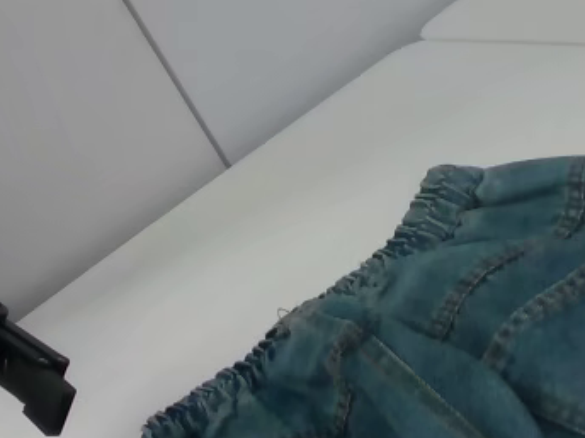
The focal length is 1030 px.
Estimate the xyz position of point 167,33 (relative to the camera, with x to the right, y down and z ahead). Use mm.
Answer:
(-101, -150, 828)

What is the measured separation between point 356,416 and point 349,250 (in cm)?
17.6

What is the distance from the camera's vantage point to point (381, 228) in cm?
64.6

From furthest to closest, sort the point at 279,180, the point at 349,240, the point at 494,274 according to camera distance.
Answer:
the point at 279,180
the point at 349,240
the point at 494,274

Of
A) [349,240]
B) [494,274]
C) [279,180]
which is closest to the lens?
[494,274]

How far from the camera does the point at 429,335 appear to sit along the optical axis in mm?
513

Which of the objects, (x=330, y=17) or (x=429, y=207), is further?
(x=330, y=17)

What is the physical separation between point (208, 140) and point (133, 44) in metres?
0.11

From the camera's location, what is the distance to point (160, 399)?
1.971 feet

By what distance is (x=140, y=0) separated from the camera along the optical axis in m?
0.81

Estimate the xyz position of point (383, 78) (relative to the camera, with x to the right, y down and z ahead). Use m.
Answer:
(0.076, -0.117, 0.875)

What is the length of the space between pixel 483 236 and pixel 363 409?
0.14 meters

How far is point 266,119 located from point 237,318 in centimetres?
29.3

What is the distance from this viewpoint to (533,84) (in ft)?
2.34

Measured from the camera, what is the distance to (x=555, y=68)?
0.72m

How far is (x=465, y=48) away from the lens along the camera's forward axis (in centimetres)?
83.6

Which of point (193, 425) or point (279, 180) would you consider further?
point (279, 180)

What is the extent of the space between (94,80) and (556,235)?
0.41 meters

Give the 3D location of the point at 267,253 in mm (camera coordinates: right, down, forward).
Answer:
(-17, 24, 696)

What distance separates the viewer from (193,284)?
716mm

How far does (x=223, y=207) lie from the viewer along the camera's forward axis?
81.2 cm

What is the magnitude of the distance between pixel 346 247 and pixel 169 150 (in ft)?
0.87
